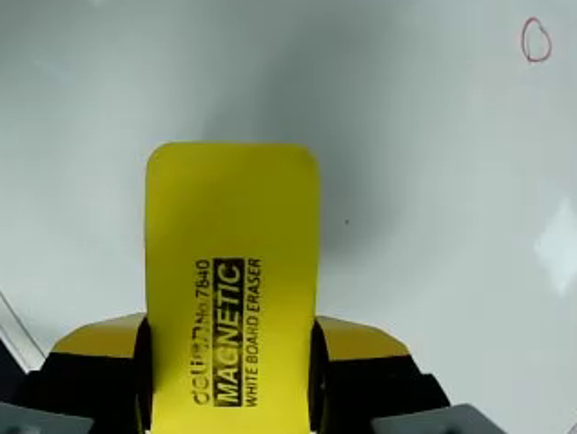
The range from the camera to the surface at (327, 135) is 17.8 cm.
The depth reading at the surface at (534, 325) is 19.7 cm.
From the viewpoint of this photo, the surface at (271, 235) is 9.7 cm away.
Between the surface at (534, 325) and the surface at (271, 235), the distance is 20.0 cm.
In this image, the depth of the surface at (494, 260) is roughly 19.1 cm.
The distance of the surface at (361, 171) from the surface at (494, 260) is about 9.4 cm.
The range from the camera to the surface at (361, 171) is 18.0 cm.
